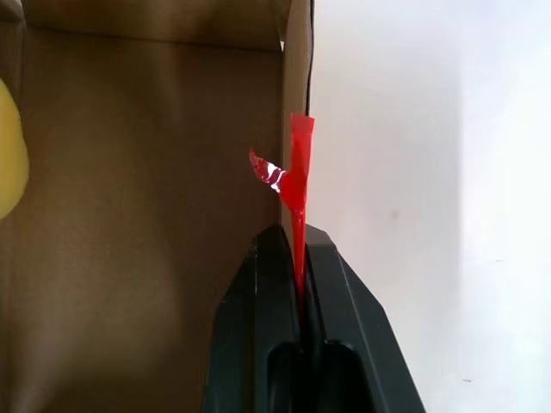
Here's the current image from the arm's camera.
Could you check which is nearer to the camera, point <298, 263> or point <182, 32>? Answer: point <298, 263>
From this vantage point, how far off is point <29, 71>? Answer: 12.0 cm
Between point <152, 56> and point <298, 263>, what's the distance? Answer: 9.9 cm
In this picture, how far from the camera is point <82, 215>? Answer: 11.3 cm
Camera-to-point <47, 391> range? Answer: 10.8 cm
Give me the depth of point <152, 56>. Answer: 12.3 cm
